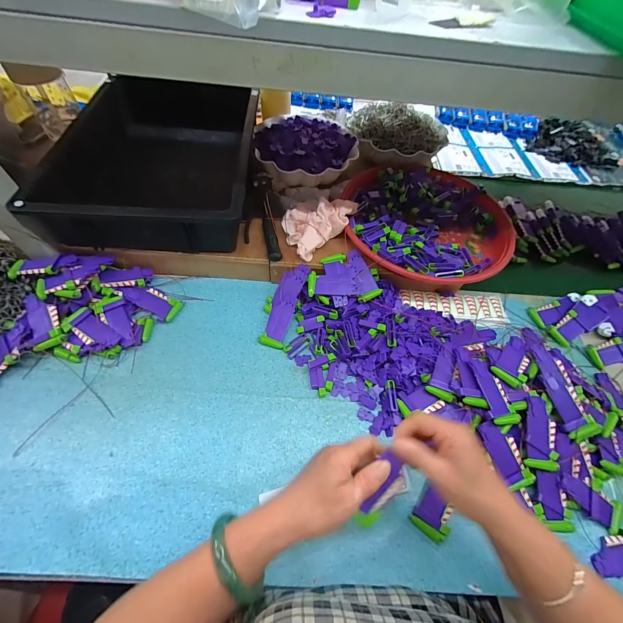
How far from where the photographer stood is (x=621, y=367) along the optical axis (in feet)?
1.70

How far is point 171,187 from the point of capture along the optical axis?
71.7cm

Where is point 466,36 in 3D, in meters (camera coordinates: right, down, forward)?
(0.147, -0.261, 0.283)

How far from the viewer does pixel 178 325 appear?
49.5 centimetres

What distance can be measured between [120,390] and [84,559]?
7.58 inches

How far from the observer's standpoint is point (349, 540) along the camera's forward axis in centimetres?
36.4

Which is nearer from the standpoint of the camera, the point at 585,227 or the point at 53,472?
the point at 53,472

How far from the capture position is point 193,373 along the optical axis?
457 mm

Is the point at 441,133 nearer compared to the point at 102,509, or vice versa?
the point at 102,509

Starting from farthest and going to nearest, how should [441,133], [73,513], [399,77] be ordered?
[441,133] > [399,77] > [73,513]

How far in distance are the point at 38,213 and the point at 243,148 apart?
322mm

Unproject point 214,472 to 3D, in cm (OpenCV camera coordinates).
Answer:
(-12.6, 21.0, 38.9)

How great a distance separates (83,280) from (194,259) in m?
0.17

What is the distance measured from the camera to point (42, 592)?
54.3 centimetres

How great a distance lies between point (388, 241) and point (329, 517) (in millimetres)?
411

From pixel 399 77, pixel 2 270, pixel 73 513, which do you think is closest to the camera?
pixel 73 513

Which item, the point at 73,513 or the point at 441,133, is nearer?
the point at 73,513

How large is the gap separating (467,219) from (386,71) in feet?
0.99

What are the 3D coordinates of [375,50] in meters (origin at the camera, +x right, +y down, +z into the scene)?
(0.061, -0.251, 0.287)

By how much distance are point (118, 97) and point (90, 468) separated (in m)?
0.69

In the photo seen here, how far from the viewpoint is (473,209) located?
0.58m

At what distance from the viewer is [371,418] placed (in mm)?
439

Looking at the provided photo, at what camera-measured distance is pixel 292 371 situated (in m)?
0.47
